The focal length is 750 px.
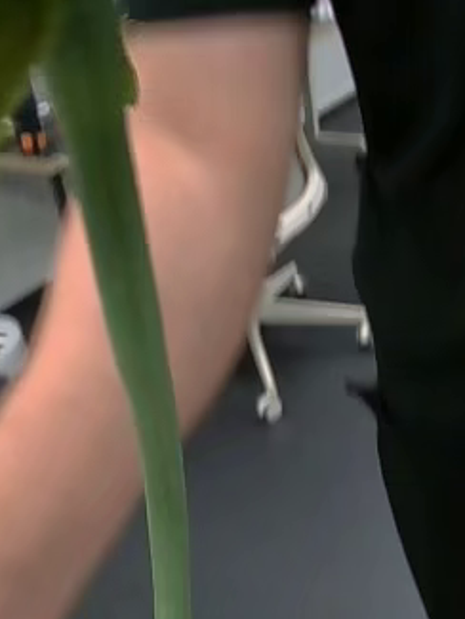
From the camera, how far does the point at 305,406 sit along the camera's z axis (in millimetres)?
2051

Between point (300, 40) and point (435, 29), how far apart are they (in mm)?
64

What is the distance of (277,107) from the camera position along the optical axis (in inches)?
14.63

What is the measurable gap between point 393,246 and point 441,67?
0.398 ft

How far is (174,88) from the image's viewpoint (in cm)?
35.6

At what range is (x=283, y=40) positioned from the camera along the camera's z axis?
14.74 inches

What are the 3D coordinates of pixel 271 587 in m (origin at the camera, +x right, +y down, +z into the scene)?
(0.081, 0.577, 1.524)

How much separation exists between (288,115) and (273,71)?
0.86 inches

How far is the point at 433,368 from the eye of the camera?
1.681 feet

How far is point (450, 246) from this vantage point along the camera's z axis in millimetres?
450

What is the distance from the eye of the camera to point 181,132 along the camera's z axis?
0.352 m

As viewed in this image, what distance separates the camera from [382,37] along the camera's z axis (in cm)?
39.8

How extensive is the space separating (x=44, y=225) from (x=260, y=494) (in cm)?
150.6

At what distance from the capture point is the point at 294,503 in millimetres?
1730

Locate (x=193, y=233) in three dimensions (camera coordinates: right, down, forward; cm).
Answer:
(-1.8, -3.3, 33.2)

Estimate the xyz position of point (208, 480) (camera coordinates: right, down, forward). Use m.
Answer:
(-0.060, 0.430, 1.849)

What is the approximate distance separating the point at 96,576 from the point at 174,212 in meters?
1.446
